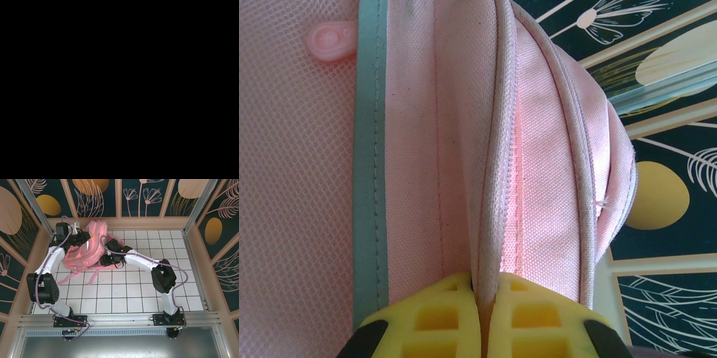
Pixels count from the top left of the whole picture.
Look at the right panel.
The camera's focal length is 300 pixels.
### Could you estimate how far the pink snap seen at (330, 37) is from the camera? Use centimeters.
10cm

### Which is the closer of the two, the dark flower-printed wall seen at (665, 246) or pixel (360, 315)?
Pixel (360, 315)

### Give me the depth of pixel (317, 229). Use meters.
0.09m

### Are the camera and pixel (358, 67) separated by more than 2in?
Yes

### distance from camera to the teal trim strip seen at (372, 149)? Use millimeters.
94mm

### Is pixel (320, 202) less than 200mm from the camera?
Yes

